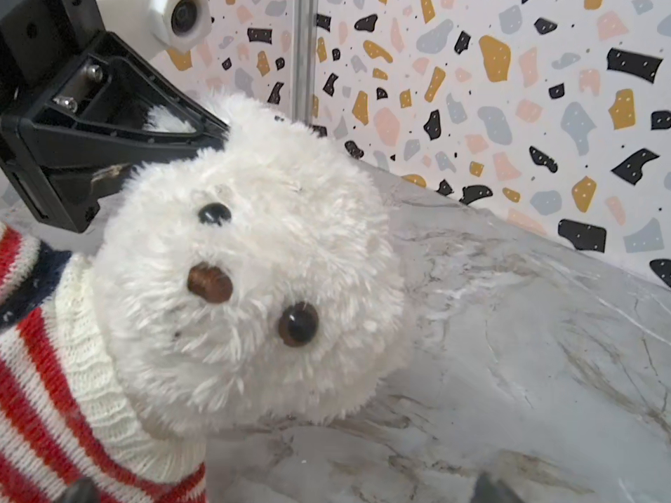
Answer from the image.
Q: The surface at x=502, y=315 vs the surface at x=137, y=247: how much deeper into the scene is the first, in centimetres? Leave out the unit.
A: 31.9
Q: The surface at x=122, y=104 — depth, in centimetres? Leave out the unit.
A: 20.6
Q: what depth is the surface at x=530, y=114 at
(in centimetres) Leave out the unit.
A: 64.0
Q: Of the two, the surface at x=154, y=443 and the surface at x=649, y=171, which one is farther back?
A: surface at x=649, y=171
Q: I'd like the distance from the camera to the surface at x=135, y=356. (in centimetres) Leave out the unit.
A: 15.0
